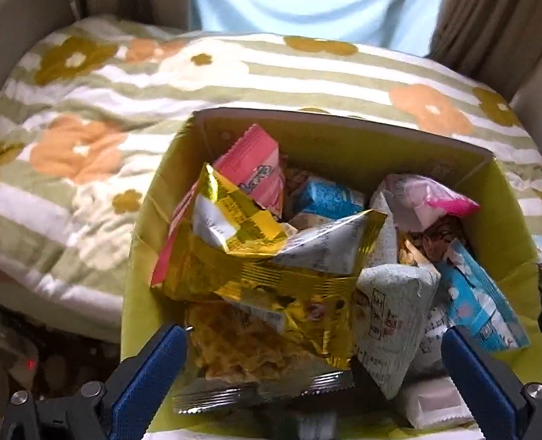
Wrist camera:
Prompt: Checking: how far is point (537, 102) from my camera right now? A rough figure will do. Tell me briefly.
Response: 868 millimeters, roughly.

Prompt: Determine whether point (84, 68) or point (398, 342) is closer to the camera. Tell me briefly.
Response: Pretty sure it's point (398, 342).

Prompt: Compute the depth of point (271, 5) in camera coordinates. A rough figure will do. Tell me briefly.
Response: 1108 millimeters, roughly.

